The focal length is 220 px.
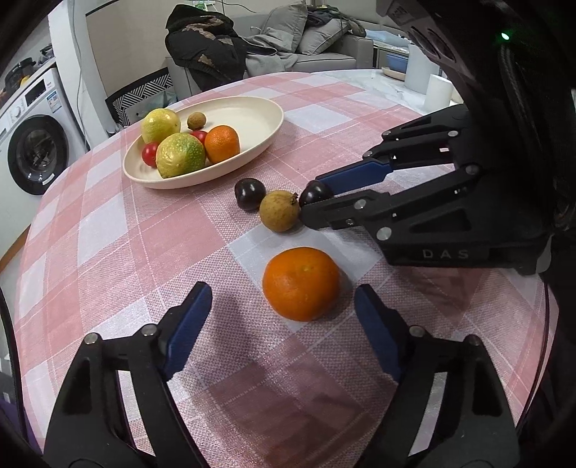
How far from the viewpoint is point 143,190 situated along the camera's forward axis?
0.665ft

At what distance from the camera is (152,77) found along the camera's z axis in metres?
1.20

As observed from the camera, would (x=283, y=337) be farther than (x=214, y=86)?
No

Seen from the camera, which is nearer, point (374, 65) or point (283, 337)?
point (283, 337)

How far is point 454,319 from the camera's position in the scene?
0.10 meters

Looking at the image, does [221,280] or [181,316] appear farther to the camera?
[221,280]

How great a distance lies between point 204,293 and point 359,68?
1.80 m

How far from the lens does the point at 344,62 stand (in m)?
1.19

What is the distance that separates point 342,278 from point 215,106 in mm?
296

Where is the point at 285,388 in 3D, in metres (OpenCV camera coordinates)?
(0.002, 0.084, 0.093)

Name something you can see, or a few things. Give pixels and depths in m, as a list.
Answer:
- tan round fruit (279, 211): 0.140 m
- paper roll (437, 92): 0.452 m
- cream plate (259, 119): 0.264 m

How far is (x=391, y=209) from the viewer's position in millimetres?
95

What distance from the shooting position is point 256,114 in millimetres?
269

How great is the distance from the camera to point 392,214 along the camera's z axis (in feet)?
0.31

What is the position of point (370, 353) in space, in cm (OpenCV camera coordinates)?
(4.9, 7.0, 10.0)

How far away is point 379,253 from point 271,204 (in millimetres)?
79

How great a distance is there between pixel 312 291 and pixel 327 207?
55 mm

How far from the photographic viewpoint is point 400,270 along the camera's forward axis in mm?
129
